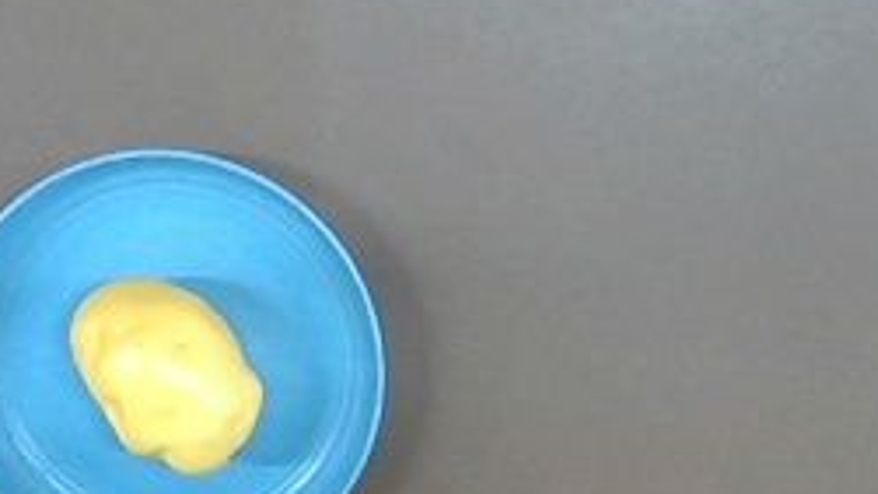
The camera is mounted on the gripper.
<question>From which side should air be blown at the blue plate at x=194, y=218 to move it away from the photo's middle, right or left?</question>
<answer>right</answer>
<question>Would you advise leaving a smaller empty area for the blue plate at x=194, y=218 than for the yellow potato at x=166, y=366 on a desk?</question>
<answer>no</answer>
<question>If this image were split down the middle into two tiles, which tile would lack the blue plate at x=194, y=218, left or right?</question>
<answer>right</answer>
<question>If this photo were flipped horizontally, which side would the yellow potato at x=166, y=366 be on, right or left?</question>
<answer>right</answer>
